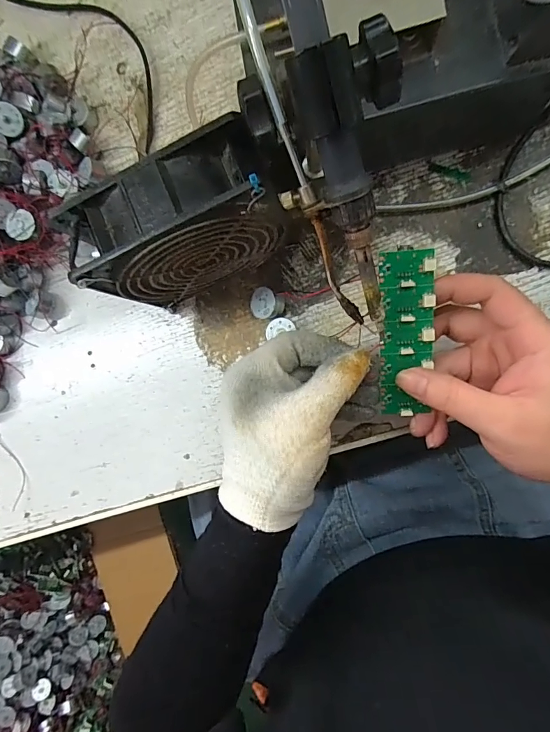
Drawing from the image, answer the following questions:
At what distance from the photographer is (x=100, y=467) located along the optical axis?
338 mm

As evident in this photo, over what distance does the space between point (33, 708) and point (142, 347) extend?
51.6 cm

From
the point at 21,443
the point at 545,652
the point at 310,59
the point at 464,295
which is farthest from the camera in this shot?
the point at 21,443

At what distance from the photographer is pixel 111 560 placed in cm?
52.4

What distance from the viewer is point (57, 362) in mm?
346

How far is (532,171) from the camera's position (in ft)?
0.908

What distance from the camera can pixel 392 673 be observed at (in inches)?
11.51

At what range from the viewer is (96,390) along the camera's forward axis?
342mm

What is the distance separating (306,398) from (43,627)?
555 mm

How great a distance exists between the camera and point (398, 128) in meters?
0.291

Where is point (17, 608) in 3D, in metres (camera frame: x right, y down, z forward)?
(-0.333, 0.315, 0.514)

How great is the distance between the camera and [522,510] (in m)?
0.368

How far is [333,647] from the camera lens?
0.340 meters

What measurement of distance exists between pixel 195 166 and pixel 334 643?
1.258 feet

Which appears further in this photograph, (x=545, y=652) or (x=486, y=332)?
(x=545, y=652)

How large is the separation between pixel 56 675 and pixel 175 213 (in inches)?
24.51

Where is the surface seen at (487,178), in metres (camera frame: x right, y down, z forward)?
(0.153, -0.135, 0.285)

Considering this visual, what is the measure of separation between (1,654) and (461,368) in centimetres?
64.7

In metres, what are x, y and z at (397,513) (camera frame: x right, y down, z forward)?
(0.117, 0.141, 0.380)

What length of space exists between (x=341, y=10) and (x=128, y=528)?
54.6 centimetres

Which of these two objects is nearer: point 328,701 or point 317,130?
point 317,130

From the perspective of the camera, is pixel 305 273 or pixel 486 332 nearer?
pixel 486 332

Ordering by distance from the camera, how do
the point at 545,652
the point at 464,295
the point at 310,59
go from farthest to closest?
the point at 545,652
the point at 464,295
the point at 310,59
